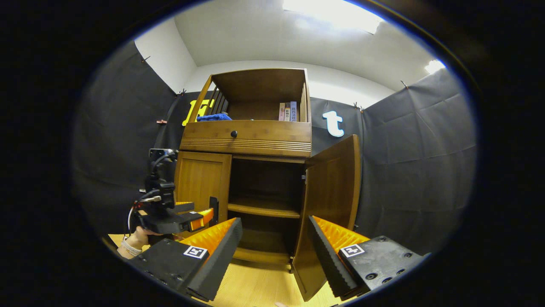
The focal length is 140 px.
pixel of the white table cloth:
Not visible.
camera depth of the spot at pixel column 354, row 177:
6.6 inches.
